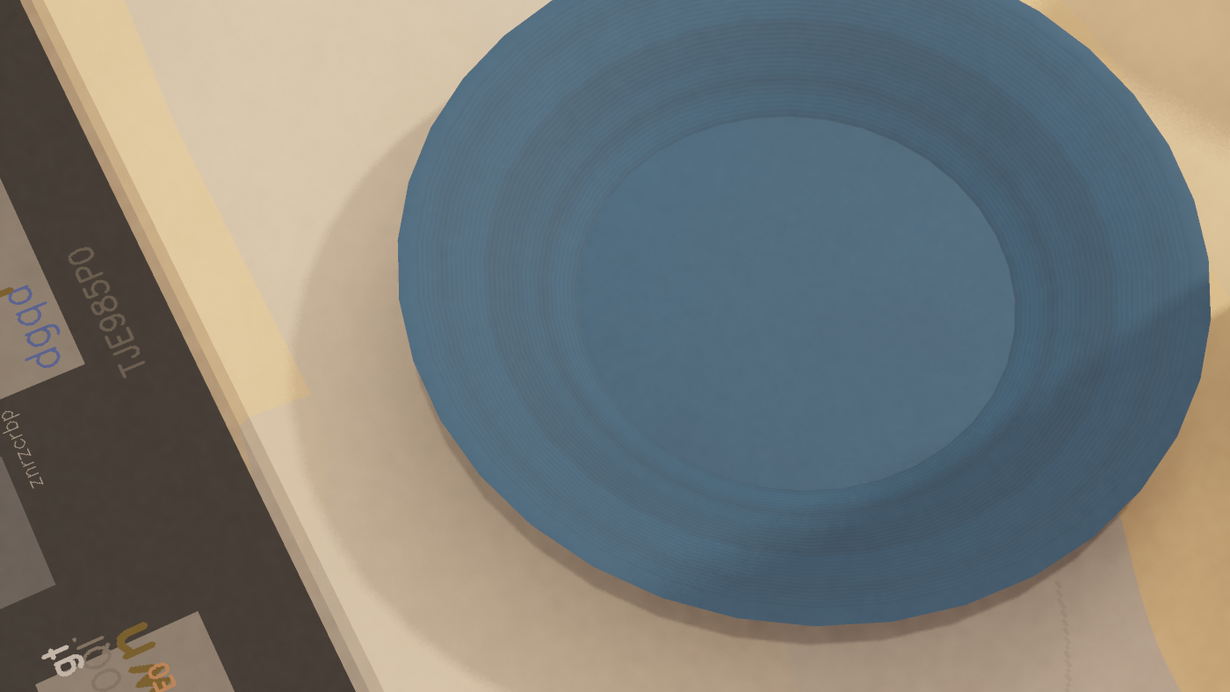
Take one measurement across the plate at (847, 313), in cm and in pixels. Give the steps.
Physical size ≈ 13.9 cm
Endpoints: (402, 313), (1210, 313)
Size in the image = 1210 - 402 = 808 px
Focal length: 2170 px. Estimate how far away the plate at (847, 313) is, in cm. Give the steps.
Distance from the camera = focal length × physical size / size in the image = 2170 × 13.9 / 808 = 37.3 cm
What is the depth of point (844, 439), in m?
0.378
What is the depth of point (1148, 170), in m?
0.391
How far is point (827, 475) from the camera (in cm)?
37.4
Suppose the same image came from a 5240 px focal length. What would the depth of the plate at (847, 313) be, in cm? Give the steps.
Distance from the camera = focal length × physical size / size in the image = 5240 × 13.9 / 808 = 90.1 cm
